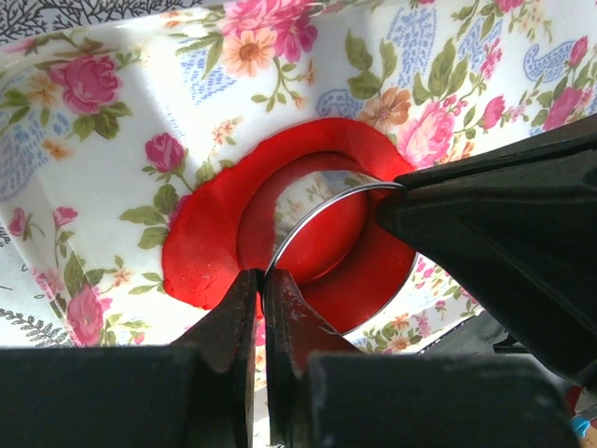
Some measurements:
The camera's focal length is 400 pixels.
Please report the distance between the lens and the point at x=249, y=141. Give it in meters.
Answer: 0.141 m
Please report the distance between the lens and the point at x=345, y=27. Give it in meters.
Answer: 0.135 m
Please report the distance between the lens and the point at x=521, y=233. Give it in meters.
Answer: 0.113 m
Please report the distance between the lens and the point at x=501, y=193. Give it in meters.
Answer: 0.108 m
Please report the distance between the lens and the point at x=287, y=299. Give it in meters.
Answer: 0.107 m
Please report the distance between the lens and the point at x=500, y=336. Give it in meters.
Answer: 0.380 m
